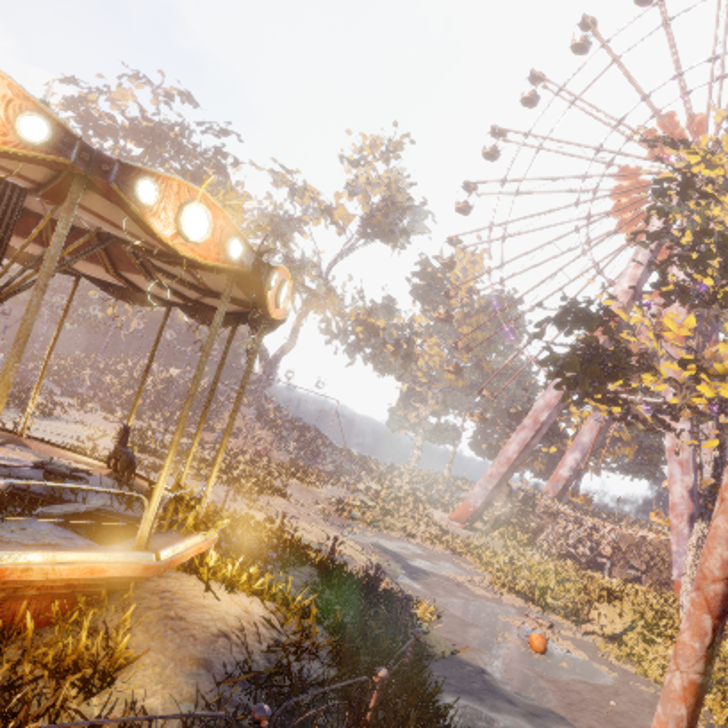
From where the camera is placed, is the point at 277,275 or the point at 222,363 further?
the point at 222,363

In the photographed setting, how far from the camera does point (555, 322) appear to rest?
77.8 ft

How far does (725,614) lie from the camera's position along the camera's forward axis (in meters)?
2.26

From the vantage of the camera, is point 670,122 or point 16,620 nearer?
point 16,620

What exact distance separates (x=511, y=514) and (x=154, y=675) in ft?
118

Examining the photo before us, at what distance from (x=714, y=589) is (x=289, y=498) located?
75.8 feet

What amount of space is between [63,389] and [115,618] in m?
45.5

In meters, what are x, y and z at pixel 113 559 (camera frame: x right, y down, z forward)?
(-2.56, 2.03, 5.78)

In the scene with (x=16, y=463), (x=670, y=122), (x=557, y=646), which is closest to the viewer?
(x=16, y=463)

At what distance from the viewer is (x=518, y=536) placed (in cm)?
3494

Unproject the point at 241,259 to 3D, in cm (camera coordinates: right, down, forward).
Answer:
(-133, -111, 644)

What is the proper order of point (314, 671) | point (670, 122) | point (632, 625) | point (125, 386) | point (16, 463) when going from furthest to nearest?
1. point (125, 386)
2. point (670, 122)
3. point (632, 625)
4. point (16, 463)
5. point (314, 671)

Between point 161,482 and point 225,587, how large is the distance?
1.70 metres

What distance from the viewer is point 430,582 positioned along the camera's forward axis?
61.4ft

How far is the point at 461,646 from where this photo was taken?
12.6m

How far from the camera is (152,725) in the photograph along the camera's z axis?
487 cm

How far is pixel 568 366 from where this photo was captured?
20.9 m

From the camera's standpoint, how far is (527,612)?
706 inches

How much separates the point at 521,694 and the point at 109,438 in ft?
68.2

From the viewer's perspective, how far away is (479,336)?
72.5 metres

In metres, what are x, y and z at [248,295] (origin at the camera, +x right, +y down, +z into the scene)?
(-1.59, -0.91, 8.14)

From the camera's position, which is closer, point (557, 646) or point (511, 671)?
point (511, 671)

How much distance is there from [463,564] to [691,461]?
14652mm
